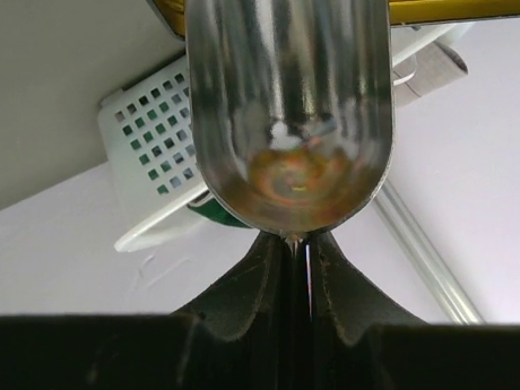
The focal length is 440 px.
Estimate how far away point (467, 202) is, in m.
0.597
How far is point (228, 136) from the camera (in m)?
0.117
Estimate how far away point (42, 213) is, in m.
0.459
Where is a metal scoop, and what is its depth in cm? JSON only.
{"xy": [288, 29], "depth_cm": 11.0}
